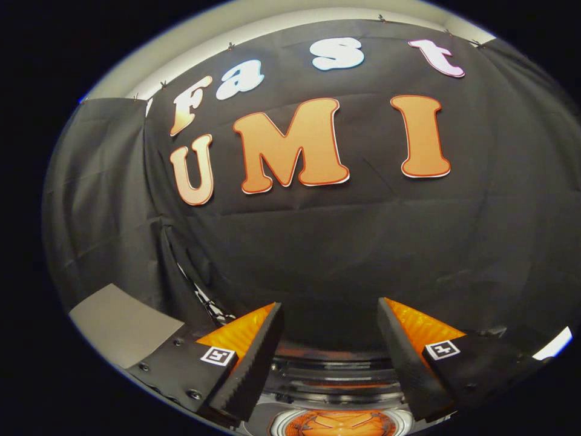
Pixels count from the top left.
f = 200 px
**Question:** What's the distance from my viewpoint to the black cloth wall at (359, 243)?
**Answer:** approx. 23.4 inches

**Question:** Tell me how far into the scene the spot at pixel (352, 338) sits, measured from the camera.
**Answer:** approx. 28.9 inches

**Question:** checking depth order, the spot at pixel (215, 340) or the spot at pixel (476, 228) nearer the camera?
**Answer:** the spot at pixel (215, 340)

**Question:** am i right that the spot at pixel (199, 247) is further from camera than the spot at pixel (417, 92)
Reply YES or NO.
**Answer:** YES

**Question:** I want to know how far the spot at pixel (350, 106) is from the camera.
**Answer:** approx. 19.7 inches

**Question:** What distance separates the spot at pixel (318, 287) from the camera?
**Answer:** approx. 27.8 inches

